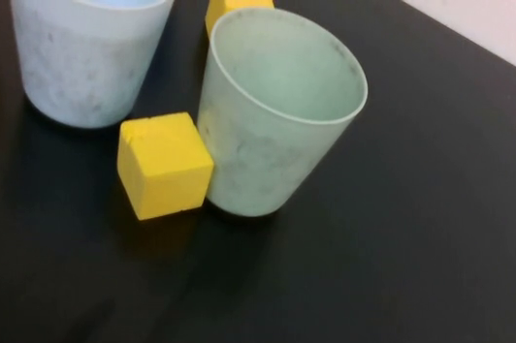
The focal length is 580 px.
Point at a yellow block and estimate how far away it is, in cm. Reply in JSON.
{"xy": [166, 165], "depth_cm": 29.1}
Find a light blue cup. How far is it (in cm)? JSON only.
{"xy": [284, 91], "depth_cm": 33.4}
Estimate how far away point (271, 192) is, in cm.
31.6
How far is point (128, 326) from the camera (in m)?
0.271
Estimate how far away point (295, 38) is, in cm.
31.3
